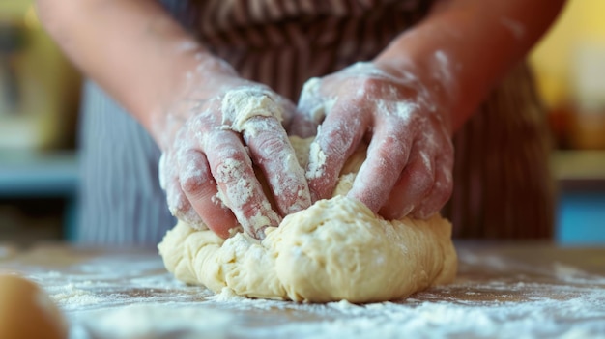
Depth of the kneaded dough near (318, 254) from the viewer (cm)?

roughly 76.9 cm

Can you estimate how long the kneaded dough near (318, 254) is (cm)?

roughly 20.0 cm

